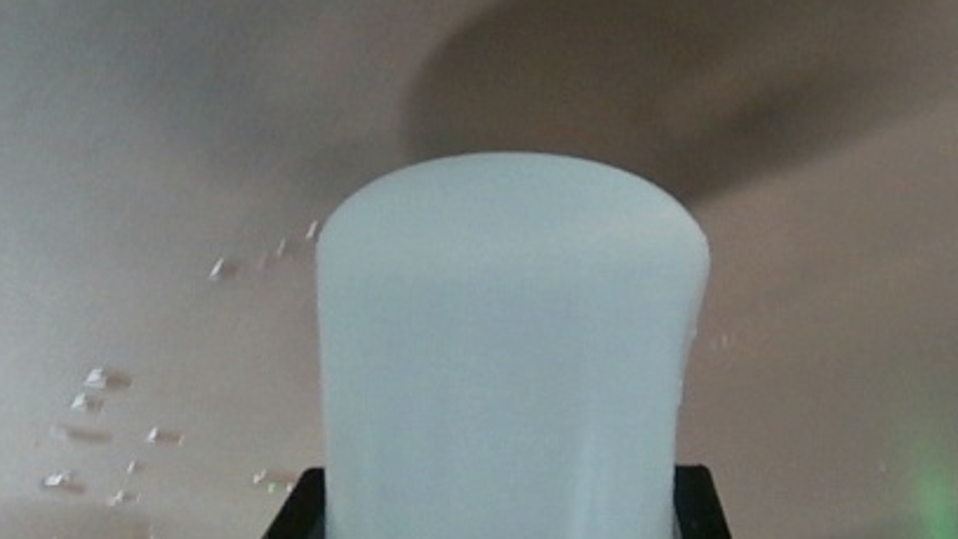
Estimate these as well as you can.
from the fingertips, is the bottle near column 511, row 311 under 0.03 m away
no
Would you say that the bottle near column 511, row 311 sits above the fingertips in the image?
yes
